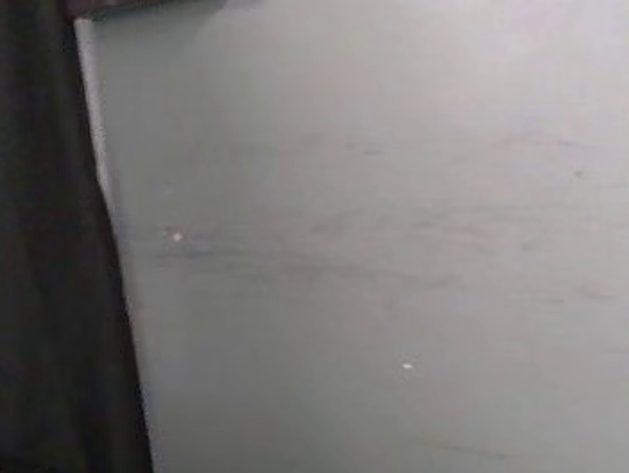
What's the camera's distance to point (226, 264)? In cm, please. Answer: Around 88.0 cm.
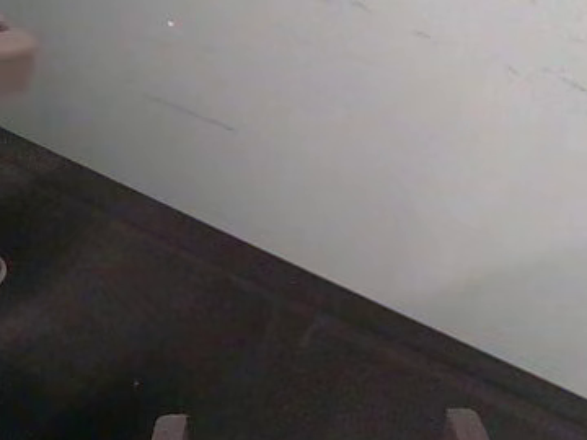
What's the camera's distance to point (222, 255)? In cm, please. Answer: Around 41.0 cm.
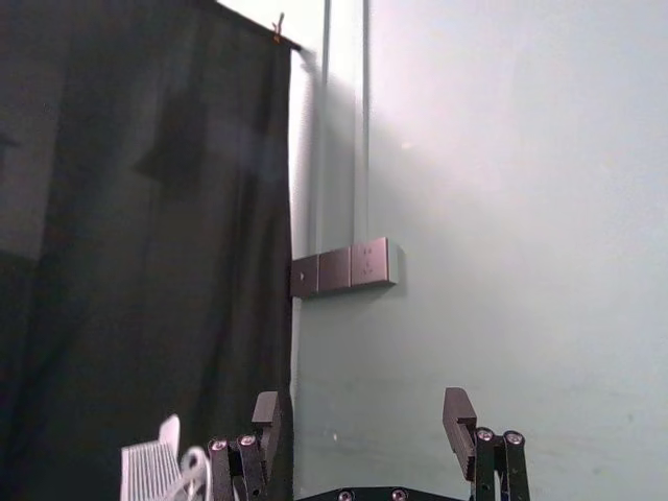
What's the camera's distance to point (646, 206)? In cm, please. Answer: Around 55.8 cm.
